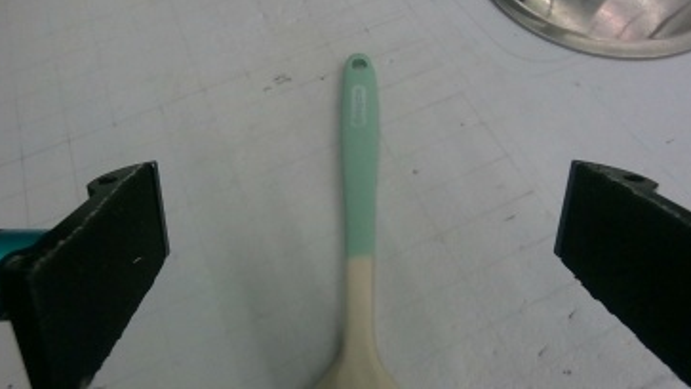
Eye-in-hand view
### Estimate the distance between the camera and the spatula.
6.0 inches

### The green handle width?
0.6 inches

